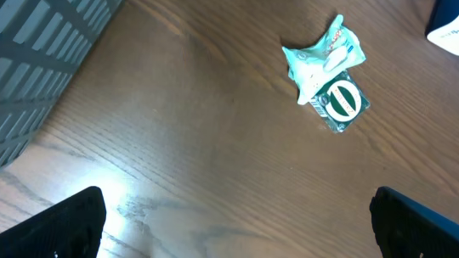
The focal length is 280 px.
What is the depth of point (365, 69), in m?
0.412
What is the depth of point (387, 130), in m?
0.422
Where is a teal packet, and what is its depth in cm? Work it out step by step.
Position in the image: (340, 102)
Edges: (322, 117), (358, 88)
Size in pixels = √((358 - 322)² + (117 - 88)²) = 46 px
Physical size ≈ 6.5 cm
Distance = focal length · physical size / size in pixels = 280 · 6.5 / 46 = 39.6 cm
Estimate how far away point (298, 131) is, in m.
0.386
